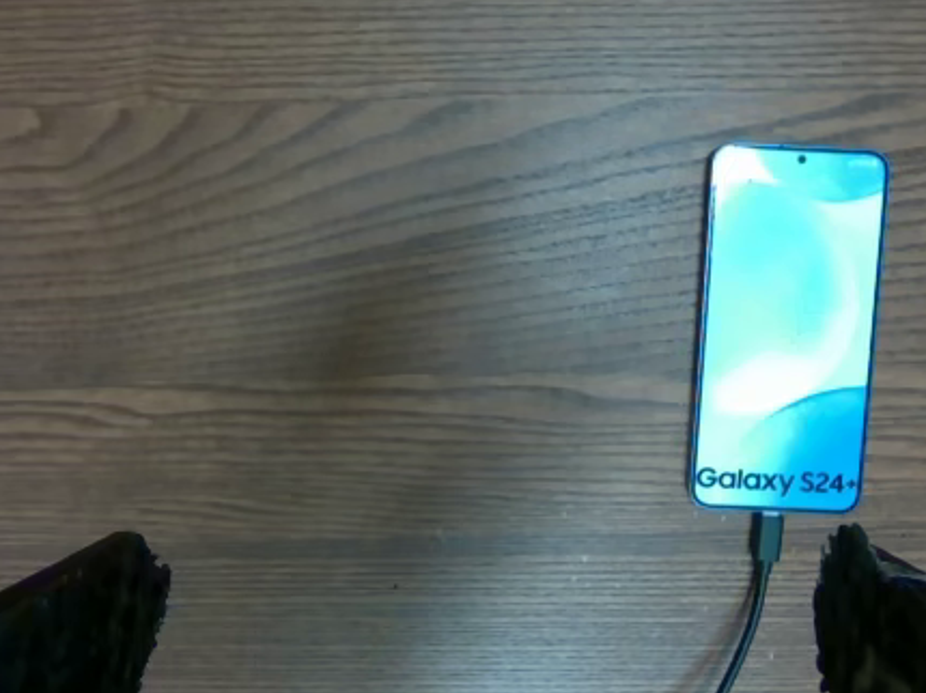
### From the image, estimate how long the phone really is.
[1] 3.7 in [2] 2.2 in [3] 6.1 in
[3] 6.1 in

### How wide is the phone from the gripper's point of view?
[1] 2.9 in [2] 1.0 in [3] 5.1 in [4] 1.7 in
[1] 2.9 in

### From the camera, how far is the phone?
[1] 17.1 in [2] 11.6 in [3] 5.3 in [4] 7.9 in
[2] 11.6 in

